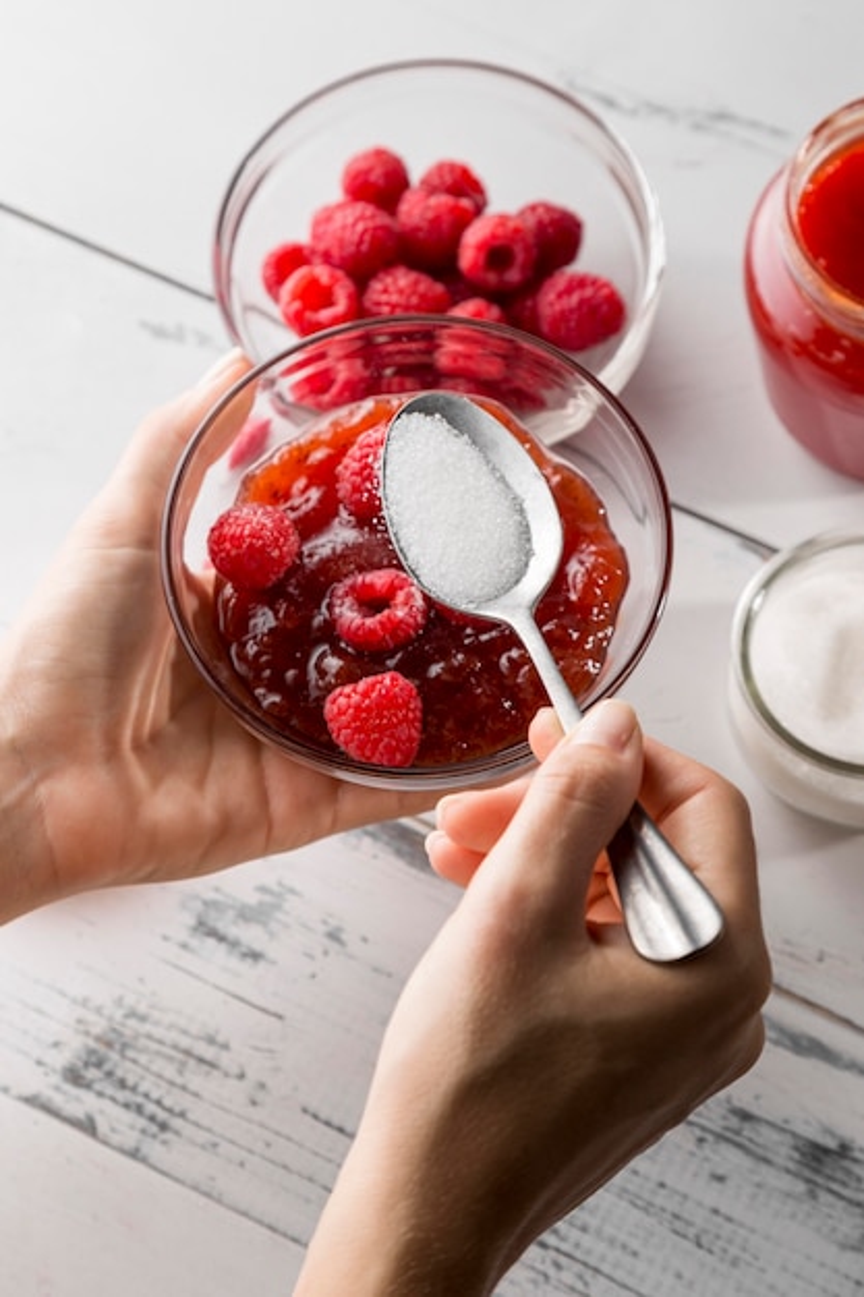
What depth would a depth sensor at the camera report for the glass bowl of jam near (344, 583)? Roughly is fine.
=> 57 cm
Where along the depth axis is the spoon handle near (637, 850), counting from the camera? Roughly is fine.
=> 50 cm
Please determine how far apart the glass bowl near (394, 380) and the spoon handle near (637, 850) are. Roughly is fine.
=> 16 cm
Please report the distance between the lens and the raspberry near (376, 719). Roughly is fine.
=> 55 cm
